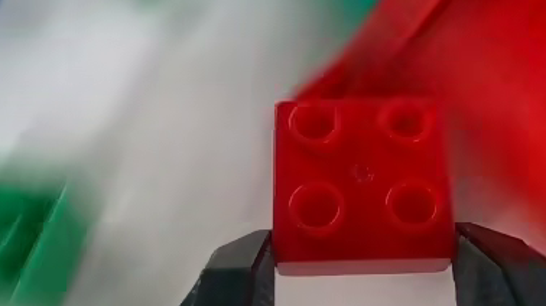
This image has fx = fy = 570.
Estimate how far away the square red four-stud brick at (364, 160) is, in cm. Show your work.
True span ≈ 3.1 cm
Endpoints: (364, 97), (364, 273)
Apparent span = 273 - 97 = 176 px
Distance from the camera = focal length * true span / apparent span = 570 * 3.1 / 176 = 10.0 cm
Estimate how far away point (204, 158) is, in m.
0.186
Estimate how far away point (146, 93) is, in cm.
19.8
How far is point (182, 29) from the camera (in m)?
0.210
